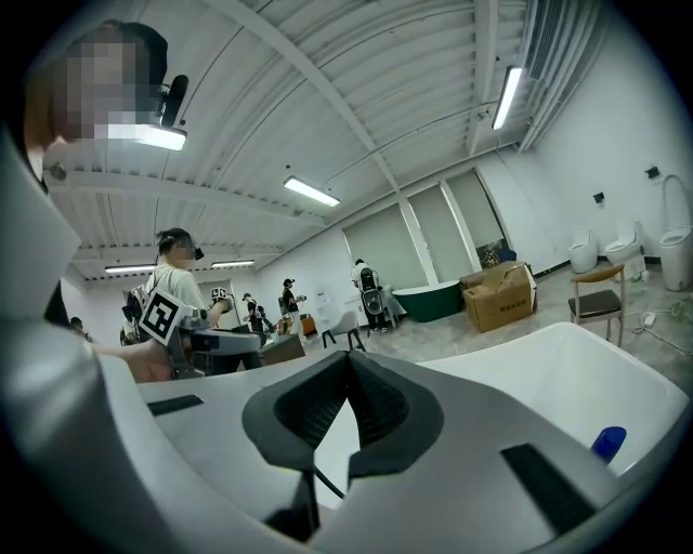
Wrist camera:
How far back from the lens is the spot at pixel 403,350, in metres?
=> 2.09m from the camera.
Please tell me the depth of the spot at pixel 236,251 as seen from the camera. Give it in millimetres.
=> 3927mm or so.
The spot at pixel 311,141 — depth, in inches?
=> It's about 68in away.
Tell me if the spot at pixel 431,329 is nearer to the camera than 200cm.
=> no
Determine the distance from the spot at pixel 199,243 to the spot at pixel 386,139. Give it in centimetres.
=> Best guess: 430cm.
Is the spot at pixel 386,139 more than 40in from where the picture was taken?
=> yes
